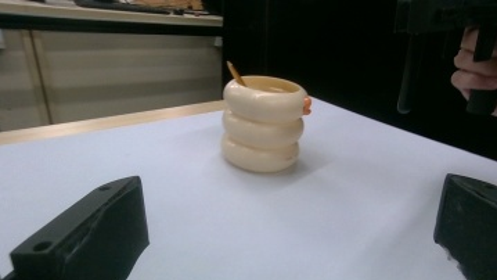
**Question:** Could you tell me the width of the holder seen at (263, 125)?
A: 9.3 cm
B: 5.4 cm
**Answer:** A: 9.3 cm

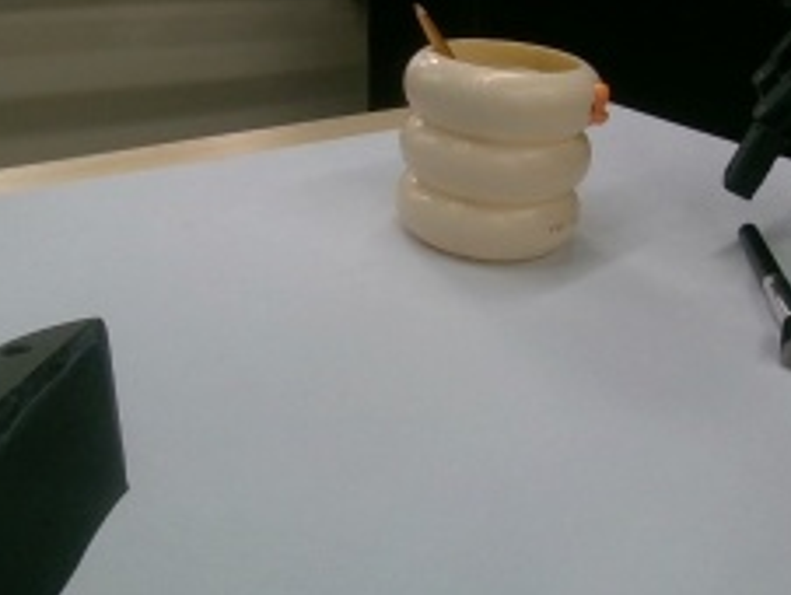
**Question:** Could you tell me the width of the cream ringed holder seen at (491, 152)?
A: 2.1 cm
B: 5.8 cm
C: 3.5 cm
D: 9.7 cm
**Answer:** D: 9.7 cm

